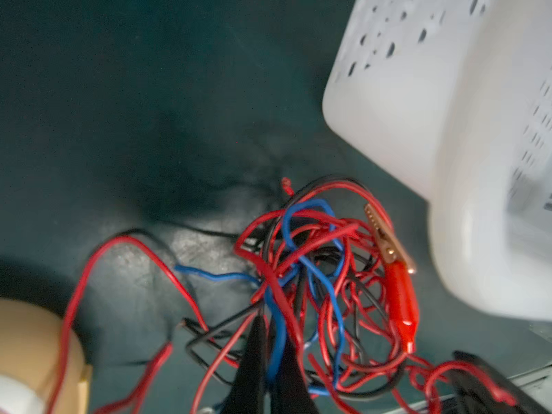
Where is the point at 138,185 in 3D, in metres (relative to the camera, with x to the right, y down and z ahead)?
(-0.069, -0.010, 0.112)

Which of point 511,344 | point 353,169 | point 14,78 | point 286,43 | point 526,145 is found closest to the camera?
point 14,78

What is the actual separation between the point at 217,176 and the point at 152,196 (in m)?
0.034

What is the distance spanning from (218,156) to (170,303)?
87 mm

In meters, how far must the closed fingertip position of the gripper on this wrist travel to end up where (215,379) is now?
0.104

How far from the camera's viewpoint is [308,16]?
120 mm

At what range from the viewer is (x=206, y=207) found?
0.423 feet

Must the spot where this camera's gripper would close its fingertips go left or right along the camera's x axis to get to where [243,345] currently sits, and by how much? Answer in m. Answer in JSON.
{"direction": "left", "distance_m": 0.018}

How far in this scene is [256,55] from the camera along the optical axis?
0.379 ft

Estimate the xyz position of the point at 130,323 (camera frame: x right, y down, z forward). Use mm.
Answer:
(-84, 62, 131)

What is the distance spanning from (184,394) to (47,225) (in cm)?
13.4

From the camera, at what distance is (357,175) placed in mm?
164

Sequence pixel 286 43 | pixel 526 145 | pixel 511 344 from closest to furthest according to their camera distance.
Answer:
pixel 286 43
pixel 526 145
pixel 511 344

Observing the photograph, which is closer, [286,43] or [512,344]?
[286,43]

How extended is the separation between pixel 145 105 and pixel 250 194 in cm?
6.7

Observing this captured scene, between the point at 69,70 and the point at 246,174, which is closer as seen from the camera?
the point at 69,70

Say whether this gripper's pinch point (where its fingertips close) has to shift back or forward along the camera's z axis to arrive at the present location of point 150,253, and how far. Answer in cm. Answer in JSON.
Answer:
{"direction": "forward", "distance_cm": 2.7}

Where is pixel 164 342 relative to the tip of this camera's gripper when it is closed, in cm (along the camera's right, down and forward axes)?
(-6.4, 3.0, 4.8)

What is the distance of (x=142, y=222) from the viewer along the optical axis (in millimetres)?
118

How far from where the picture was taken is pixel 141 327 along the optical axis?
0.442 ft

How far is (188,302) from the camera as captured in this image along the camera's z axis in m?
0.142

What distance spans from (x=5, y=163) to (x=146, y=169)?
5.2 cm

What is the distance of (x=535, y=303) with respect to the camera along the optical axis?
0.061 meters

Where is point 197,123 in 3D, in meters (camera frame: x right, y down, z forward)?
(-0.040, -0.039, 0.114)

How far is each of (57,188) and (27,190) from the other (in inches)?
0.41

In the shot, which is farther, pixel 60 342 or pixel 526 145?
pixel 526 145

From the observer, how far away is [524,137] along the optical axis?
219 mm
